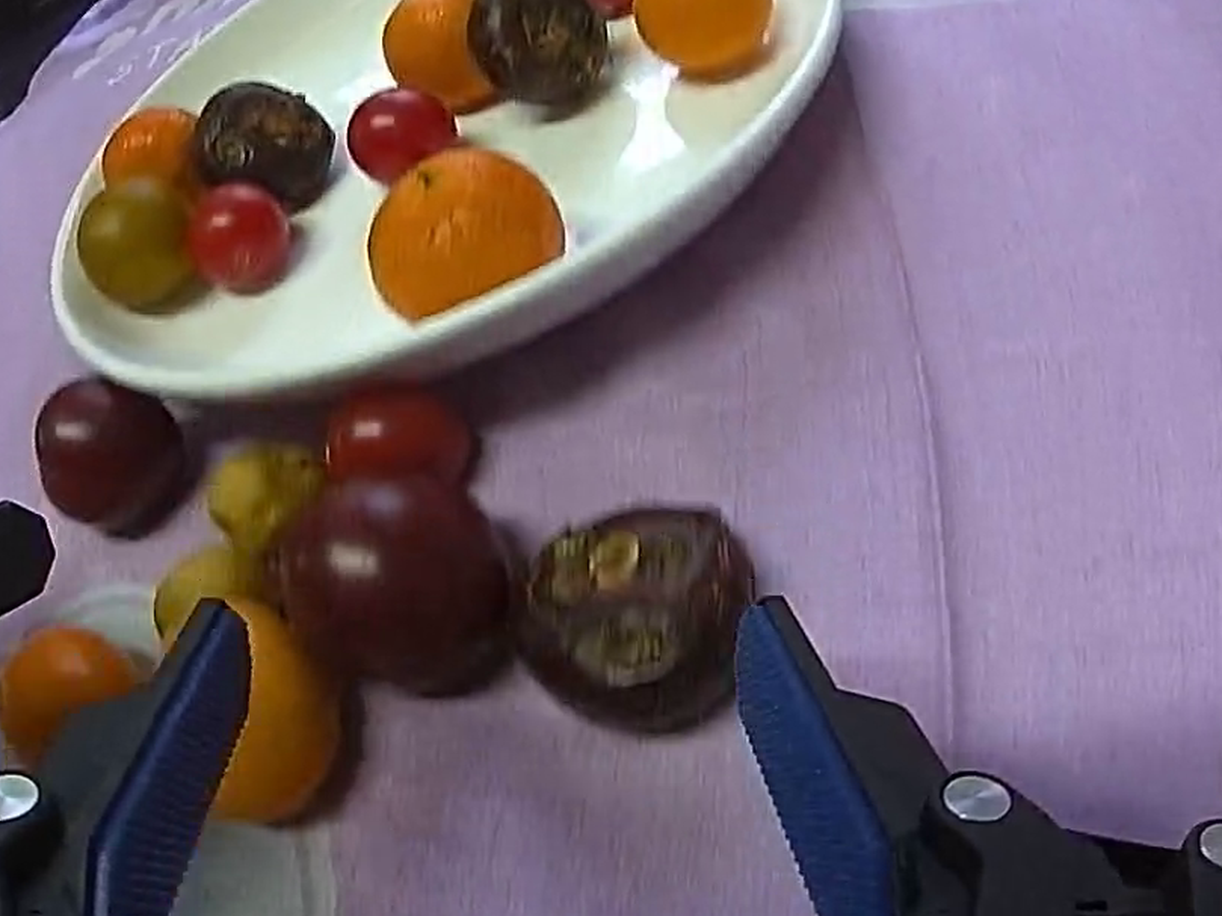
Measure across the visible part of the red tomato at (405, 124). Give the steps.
Real size ≈ 2.9 cm
Edges: (351, 156), (442, 103)
Size in pixels = √((442 - 351)² + (156 - 103)²) = 105 px
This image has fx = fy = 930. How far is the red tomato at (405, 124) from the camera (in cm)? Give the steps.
Depth = focal length · real size / size in pixels = 930 · 2.9 / 105 = 25.7 cm
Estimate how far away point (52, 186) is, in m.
0.401
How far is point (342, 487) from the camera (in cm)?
16.6
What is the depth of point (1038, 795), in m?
0.114
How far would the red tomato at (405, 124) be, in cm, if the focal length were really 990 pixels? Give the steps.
Depth = focal length · real size / size in pixels = 990 · 2.9 / 105 = 27.3 cm
